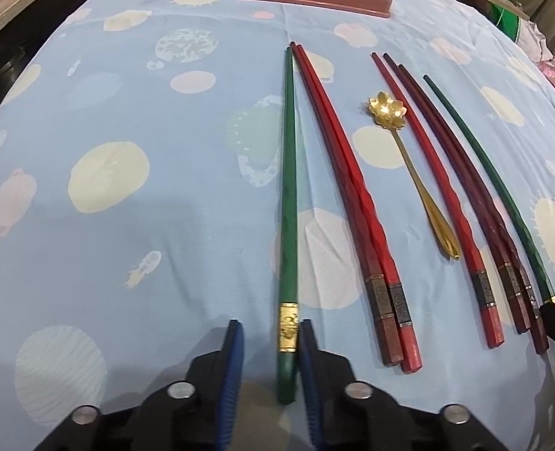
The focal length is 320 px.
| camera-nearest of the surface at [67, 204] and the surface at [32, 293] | surface at [32, 293] |
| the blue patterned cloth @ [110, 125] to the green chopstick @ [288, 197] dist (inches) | 4.6 |
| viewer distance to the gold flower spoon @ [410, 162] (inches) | 7.1 |
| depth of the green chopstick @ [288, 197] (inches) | 6.1 |
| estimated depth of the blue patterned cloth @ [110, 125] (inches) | 6.7 |
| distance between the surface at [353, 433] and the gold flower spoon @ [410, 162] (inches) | 6.3 |
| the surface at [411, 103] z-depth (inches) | 8.4 |
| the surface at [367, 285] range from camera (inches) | 5.4 |
